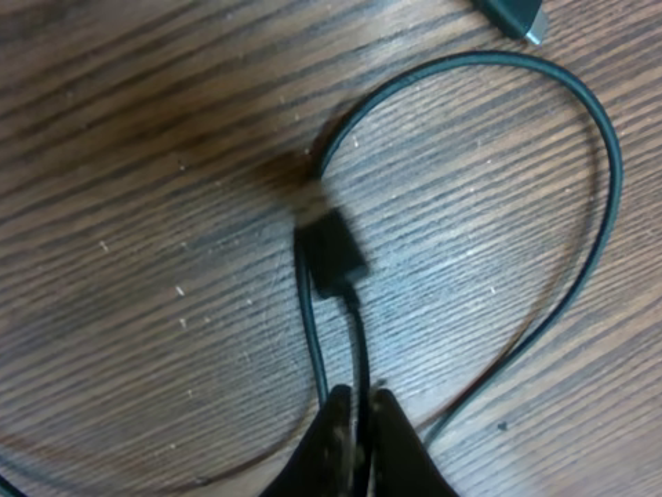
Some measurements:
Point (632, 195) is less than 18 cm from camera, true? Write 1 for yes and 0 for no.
1
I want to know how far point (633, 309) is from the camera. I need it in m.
Estimated at 0.16 m.
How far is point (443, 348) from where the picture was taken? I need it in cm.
Close to 16 cm.
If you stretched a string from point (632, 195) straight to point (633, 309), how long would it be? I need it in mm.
It's about 50 mm.
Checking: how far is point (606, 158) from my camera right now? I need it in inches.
That's 5 in.
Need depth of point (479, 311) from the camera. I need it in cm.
It's 15 cm away.
